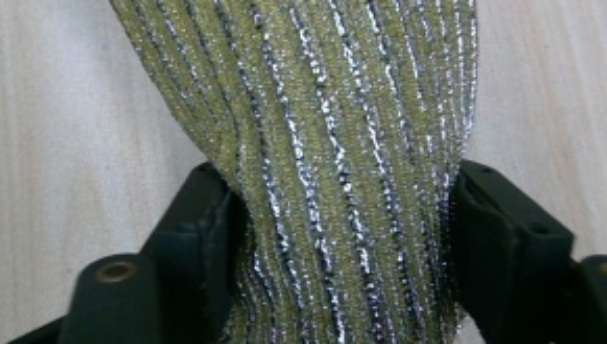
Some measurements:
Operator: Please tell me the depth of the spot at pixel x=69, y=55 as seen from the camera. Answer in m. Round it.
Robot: Around 0.11 m.
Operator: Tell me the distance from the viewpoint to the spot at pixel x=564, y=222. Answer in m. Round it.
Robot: Around 0.12 m.
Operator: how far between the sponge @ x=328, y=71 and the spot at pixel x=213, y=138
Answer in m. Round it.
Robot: Around 0.02 m.
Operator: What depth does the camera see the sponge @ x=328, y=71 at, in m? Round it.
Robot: Around 0.07 m.
